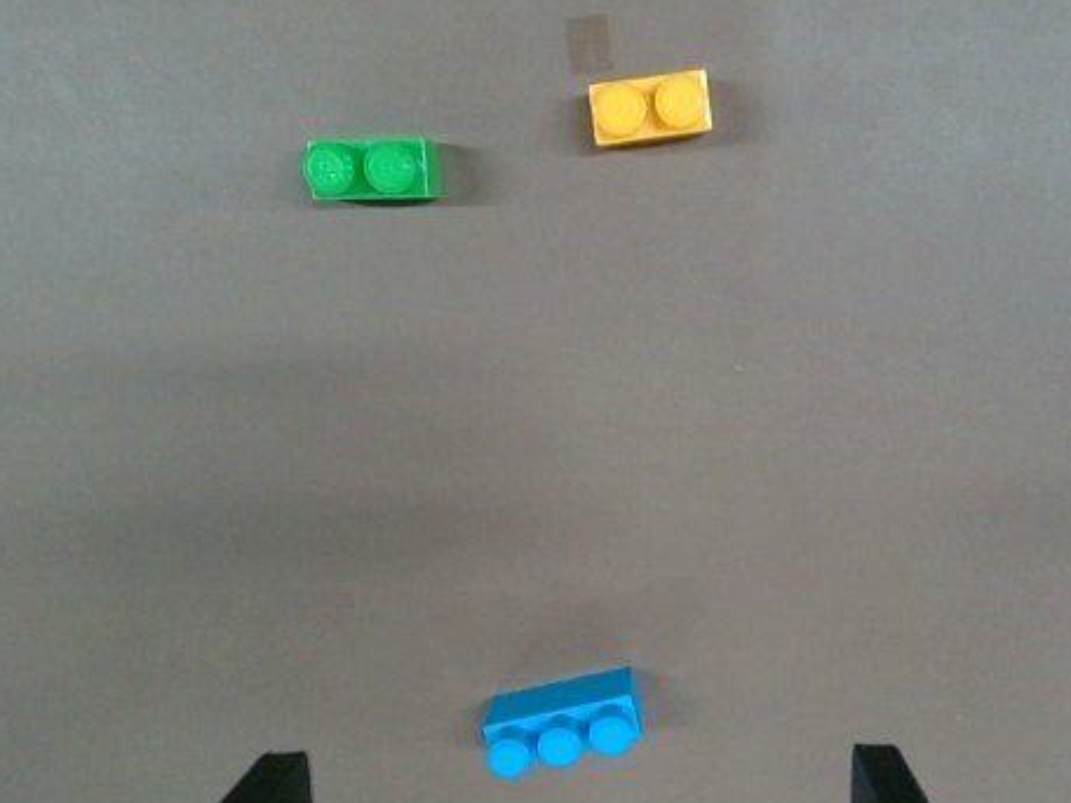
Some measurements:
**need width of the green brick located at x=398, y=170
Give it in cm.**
Something like 3.1 centimeters.

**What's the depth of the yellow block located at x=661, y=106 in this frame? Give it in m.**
0.473 meters.

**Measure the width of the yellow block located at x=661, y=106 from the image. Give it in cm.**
It's about 3.2 centimeters across.

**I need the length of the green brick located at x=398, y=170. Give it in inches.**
around 2.7 inches

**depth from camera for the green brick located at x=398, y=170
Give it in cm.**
Roughly 46.9 centimeters from the viewpoint.

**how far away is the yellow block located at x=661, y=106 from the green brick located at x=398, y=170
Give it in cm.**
They're about 14.0 centimeters apart.

